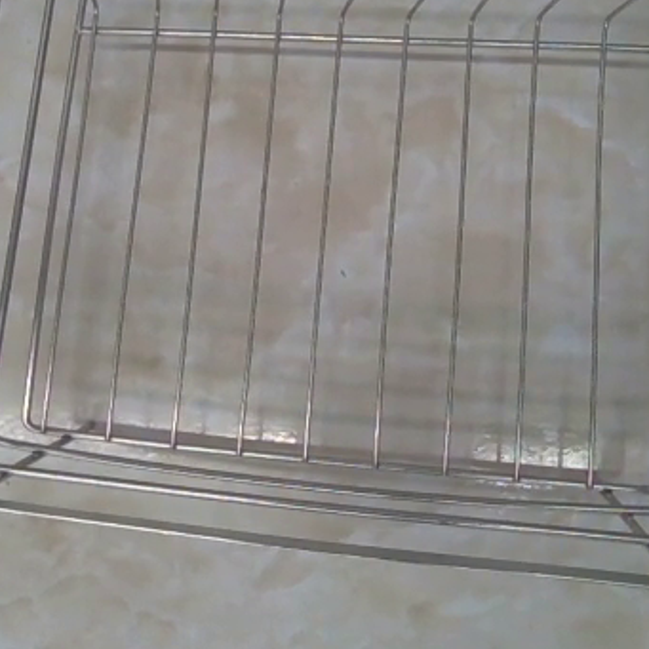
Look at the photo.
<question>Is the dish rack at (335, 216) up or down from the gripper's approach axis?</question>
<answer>down</answer>
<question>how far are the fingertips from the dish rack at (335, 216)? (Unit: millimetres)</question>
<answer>278 millimetres</answer>
